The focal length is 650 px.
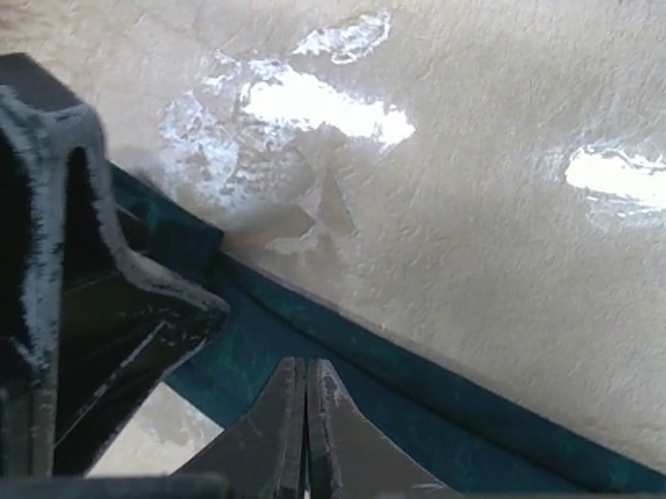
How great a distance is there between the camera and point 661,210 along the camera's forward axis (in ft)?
0.57

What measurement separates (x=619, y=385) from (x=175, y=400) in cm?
15.3

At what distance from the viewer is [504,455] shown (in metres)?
0.18

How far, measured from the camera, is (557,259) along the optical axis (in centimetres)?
18.5

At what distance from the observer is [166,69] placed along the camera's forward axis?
0.24 metres

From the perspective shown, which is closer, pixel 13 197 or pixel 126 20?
pixel 13 197

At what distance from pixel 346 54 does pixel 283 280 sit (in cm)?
7.6

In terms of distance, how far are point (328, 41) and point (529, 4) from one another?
0.06m

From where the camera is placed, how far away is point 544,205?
7.35 inches

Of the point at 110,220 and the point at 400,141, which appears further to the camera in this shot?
the point at 400,141

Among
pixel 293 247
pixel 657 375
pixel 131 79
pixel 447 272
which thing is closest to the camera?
pixel 657 375

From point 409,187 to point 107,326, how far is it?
101 millimetres

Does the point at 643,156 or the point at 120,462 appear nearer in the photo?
the point at 643,156

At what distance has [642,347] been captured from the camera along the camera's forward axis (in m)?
0.18

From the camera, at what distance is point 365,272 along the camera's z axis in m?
0.21

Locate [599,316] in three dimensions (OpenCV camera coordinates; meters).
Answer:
(0.074, 0.019, 0.180)

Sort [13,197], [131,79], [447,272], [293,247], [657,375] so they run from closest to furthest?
[13,197] < [657,375] < [447,272] < [293,247] < [131,79]

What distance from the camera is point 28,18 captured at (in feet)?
0.88

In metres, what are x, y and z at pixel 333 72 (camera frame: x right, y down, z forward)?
(0.000, -0.057, 0.213)

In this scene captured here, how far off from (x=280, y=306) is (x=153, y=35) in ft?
0.37

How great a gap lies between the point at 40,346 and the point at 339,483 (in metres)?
0.06

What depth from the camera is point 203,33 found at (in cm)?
23.3

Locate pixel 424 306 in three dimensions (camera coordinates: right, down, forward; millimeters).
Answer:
(28, 18, 200)
